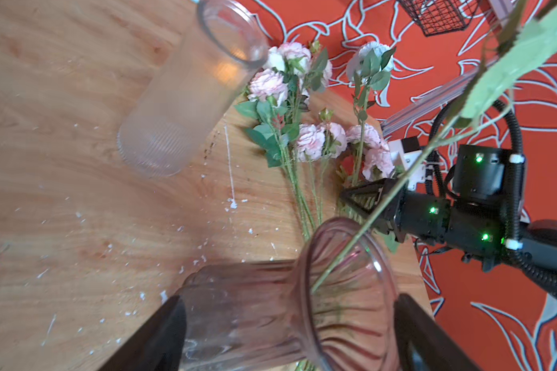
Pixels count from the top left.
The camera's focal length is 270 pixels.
> my fingertips and the vase at <272, 323>, less than 2 inches apart? True or false?
false
